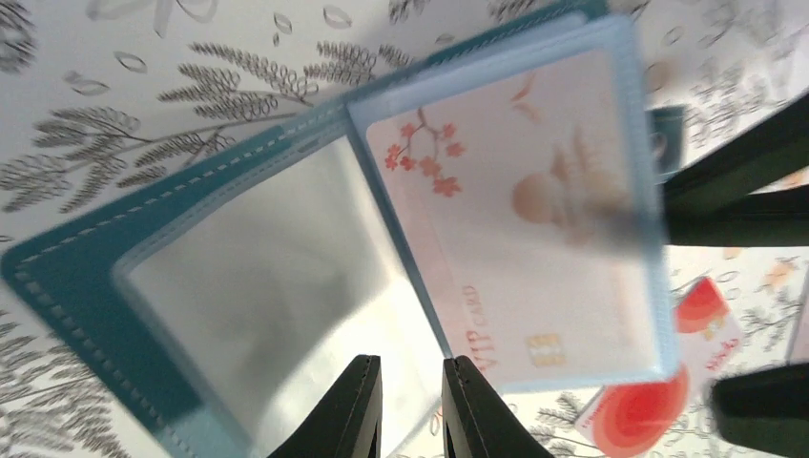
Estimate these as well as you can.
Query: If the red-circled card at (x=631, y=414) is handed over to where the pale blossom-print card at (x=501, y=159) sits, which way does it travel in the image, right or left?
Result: left
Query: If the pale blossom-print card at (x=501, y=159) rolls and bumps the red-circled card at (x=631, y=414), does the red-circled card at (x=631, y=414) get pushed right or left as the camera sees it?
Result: right
